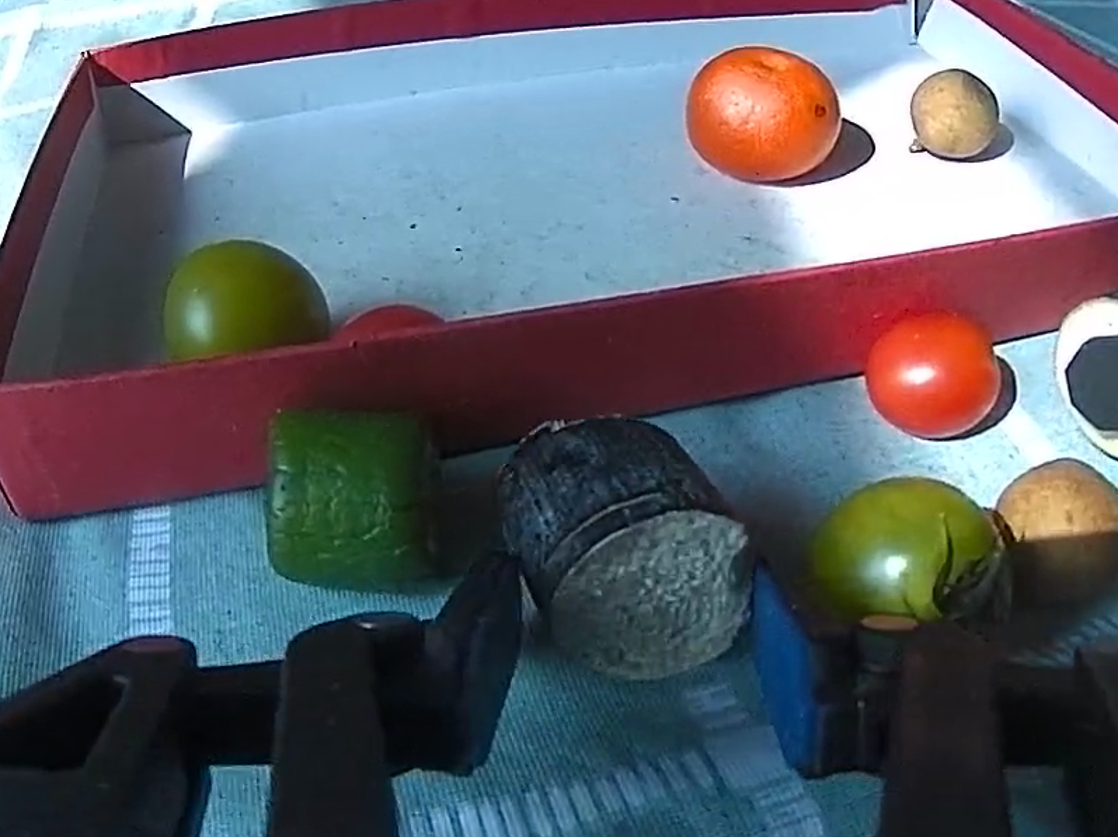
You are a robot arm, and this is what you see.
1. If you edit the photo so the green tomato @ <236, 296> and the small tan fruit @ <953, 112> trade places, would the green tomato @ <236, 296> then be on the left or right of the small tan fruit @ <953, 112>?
right
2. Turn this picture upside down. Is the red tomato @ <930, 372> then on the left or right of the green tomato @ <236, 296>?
left
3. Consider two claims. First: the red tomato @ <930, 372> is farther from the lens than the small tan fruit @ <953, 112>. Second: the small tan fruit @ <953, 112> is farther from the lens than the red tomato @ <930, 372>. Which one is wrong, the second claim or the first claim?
the first claim
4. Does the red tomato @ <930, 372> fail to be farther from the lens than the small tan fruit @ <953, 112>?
yes
